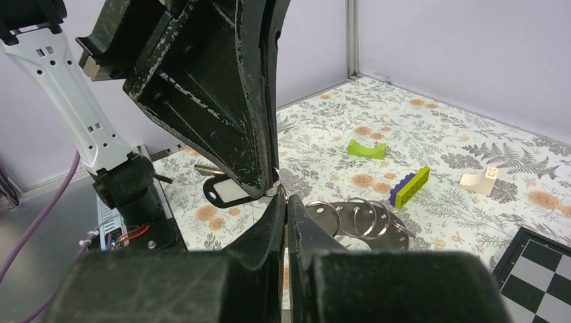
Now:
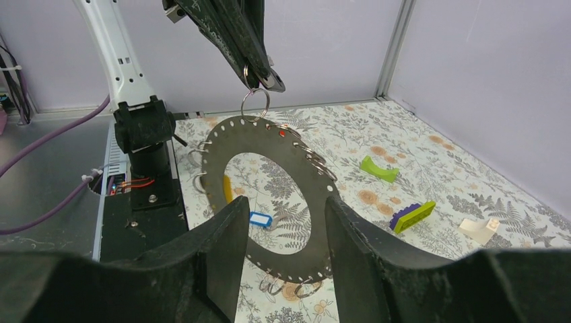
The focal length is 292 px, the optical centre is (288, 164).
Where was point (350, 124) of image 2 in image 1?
[329, 112]
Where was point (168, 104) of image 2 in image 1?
[148, 146]
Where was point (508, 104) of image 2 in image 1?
[476, 47]
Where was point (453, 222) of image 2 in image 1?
[453, 181]
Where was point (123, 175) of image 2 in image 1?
[119, 229]
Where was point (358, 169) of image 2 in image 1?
[346, 155]
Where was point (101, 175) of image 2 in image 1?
[98, 235]
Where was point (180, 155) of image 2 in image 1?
[169, 192]
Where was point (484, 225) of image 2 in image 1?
[483, 175]
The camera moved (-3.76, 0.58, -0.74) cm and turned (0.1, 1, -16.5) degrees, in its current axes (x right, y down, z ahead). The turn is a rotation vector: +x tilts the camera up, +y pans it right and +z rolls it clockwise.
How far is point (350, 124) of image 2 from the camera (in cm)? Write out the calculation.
In image 1: (329, 112)
Lens distortion: small
Without the rotation = (329, 112) rotated by (-0.1, -1, 16.5) degrees = (337, 126)
Shift in x = 337 - 350 = -13 px
Pixels from centre = 337 - 288 = 49 px
Depth = (focal length * move right - pixels from centre * move ahead) / shift = (292 * (-3.76) - 49 * (-0.74)) / (-13) = (-1097.92 - (-36.26)) / (-13) = -1061.66 / (-13) = 81.7 cm
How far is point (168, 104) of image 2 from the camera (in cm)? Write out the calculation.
In image 1: (148, 146)
Lens distortion: small
Without the rotation = (148, 146) rotated by (-0.1, -1, 16.5) degrees = (153, 106)
Shift in x = 153 - 168 = -15 px
Pixels from centre = 153 - 288 = -135 px
Depth = (focal length * move right - pixels from centre * move ahead) / shift = (292 * (-3.76) - (-135) * (-0.74)) / (-15) = (-1097.92 - 99.9) / (-15) = -1197.82 / (-15) = 79.9 cm
